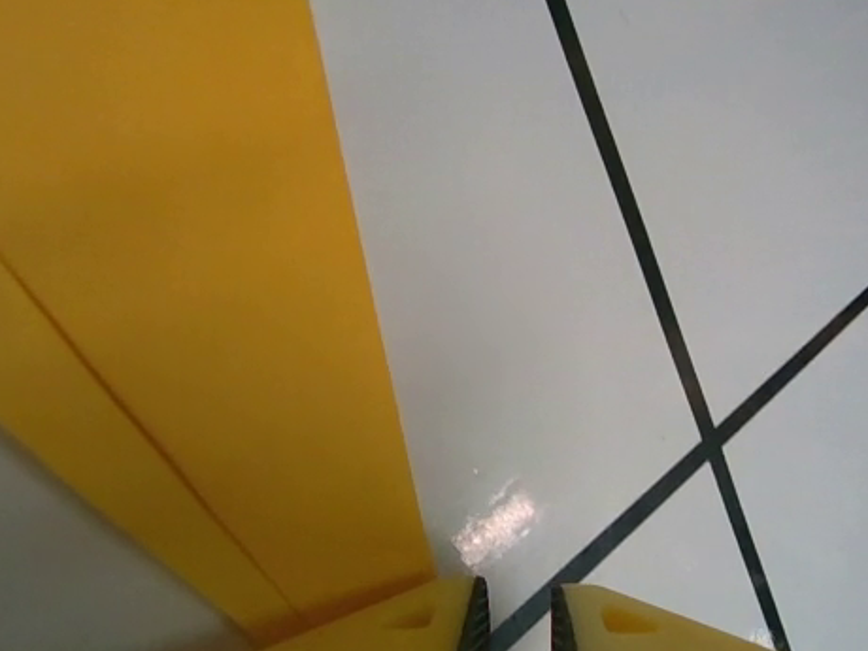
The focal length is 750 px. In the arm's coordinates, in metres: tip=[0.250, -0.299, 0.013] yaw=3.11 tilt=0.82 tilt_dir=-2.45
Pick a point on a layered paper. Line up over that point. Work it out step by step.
Layered paper: pixel (138, 229)
Spot straight below the gripper: (486, 604)
Gap right in the picture ≈ -0.043 m
Gap up in the picture ≈ 0.045 m
Picture right, in the arm's axes = (cos(yaw), sin(yaw)) = (cos(3.11), sin(3.11)) = (-1.000, 0.032)
Picture up, in the arm's axes = (-sin(yaw), cos(yaw)) = (-0.032, -1.000)
Move = gap right × picture right + gap up × picture up = -0.043 × (-1.000, 0.032) + 0.045 × (-0.032, -1.000) = (0.042, -0.046) m
Goal = tip + move = (0.250, -0.299) + (0.042, -0.046) = (0.292, -0.345) m
Distance to move = √(0.042² + (-0.046)²) = 0.062 m
Lined up already (within 0.02 m)? 0.062 ≥ 0.02, so no
